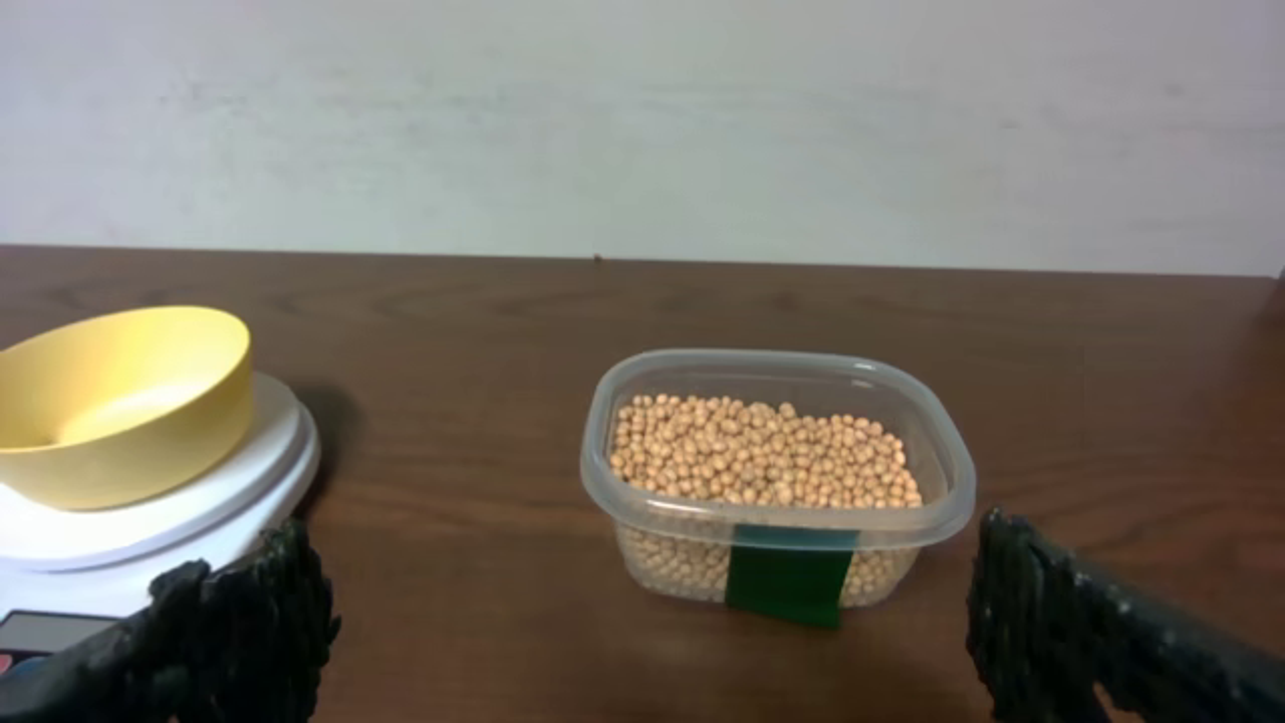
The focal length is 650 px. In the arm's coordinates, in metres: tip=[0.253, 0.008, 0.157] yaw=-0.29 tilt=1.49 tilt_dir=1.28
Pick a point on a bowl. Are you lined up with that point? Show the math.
Bowl: pixel (832, 553)
Spot straight below the gripper: below the image
Offset right in the image ≈ 0.073 m
Offset up in the image ≈ 0.118 m
Image right, in the arm's axes = (cos(yaw), sin(yaw)) = (cos(-0.29), sin(-0.29)) = (0.958, -0.286)
Image up, in the arm's axes = (-sin(yaw), cos(yaw)) = (0.286, 0.958)
Move = offset right × image right + offset up × image up = 0.073 × (0.958, -0.286) + 0.118 × (0.286, 0.958) = (0.104, 0.092) m
Target = tip + move = (0.253, 0.008) + (0.104, 0.092) = (0.357, 0.100) m
Distance to move = √(0.104² + 0.092²) = 0.139 m
Lined up (within 0.02 m)? 0.139 ≥ 0.02, so no
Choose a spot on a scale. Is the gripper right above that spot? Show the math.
Scale: pixel (83, 559)
Spot straight below the gripper: below the image
Offset right in the image ≈ -0.236 m
Offset up in the image ≈ 0.131 m
Image right, in the arm's axes = (cos(yaw), sin(yaw)) = (cos(-0.29), sin(-0.29)) = (0.958, -0.286)
Image up, in the arm's axes = (-sin(yaw), cos(yaw)) = (0.286, 0.958)
Move = offset right × image right + offset up × image up = -0.236 × (0.958, -0.286) + 0.131 × (0.286, 0.958) = (-0.189, 0.193) m
Target = tip + move = (0.253, 0.008) + (-0.189, 0.193) = (0.064, 0.201) m
Distance to move = √((-0.189)² + 0.193²) = 0.270 m
Lined up (within 0.02 m)? 0.270 ≥ 0.02, so no
